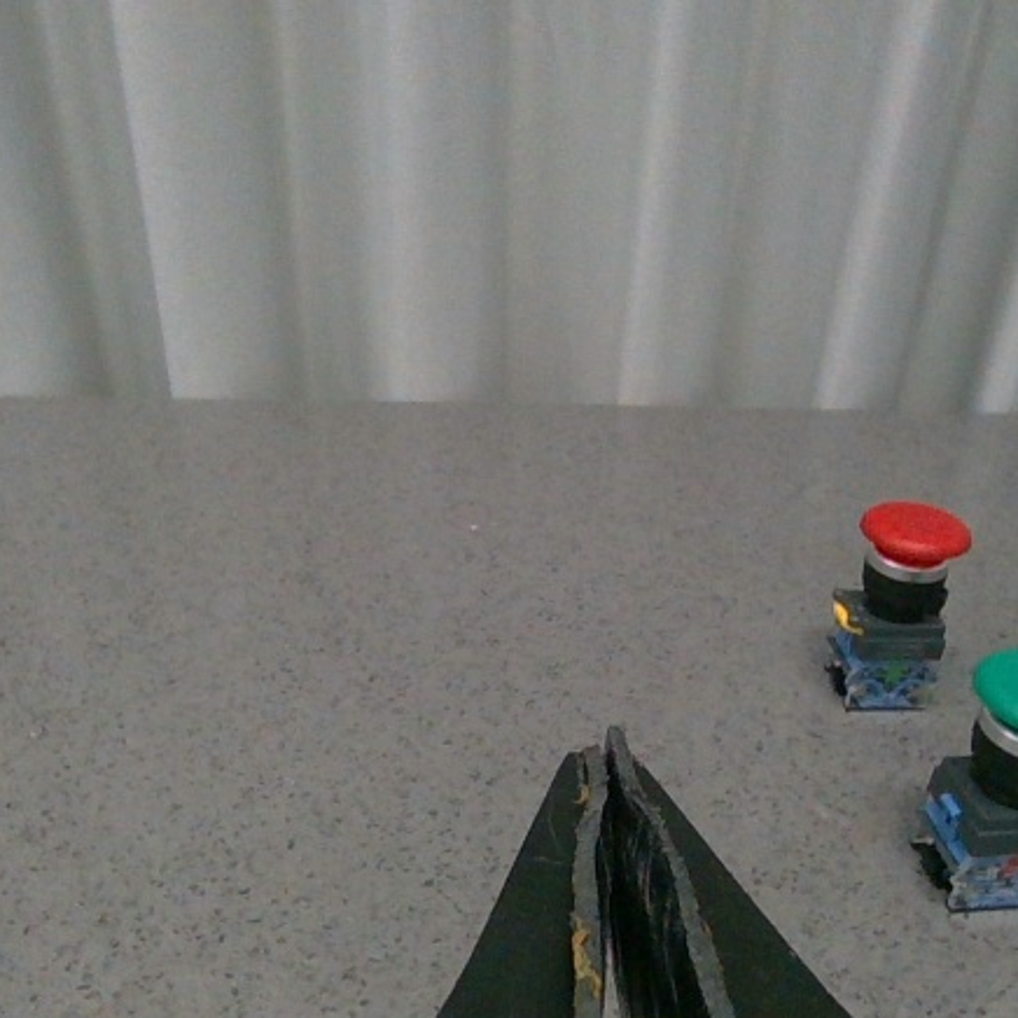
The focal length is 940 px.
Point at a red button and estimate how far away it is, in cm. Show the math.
Location: (916, 535)
Endpoints: (865, 534), (970, 534)
Size in pixels = 970 - 865 = 105 px
True size ≈ 3.7 cm
Depth = focal length · true size / size in pixels = 940 · 3.7 / 105 = 33.1 cm
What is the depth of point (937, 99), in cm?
57.5
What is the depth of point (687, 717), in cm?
36.3
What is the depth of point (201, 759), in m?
0.340
